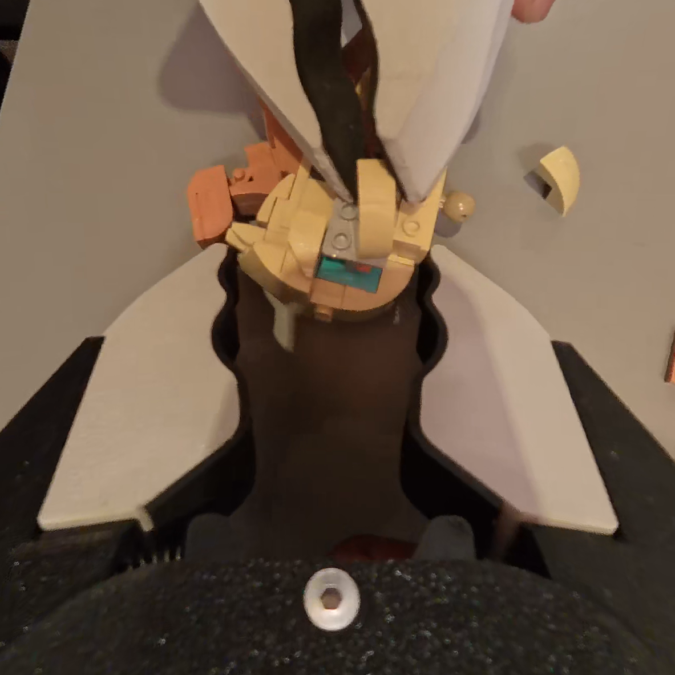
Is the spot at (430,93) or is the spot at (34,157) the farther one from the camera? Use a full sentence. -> Of the spot at (430,93) and the spot at (34,157), the one farther from the camera is the spot at (34,157).
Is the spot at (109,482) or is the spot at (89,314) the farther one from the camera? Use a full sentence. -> Of the spot at (109,482) and the spot at (89,314), the one farther from the camera is the spot at (89,314).
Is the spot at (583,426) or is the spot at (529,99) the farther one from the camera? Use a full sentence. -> Of the spot at (583,426) and the spot at (529,99), the one farther from the camera is the spot at (529,99).
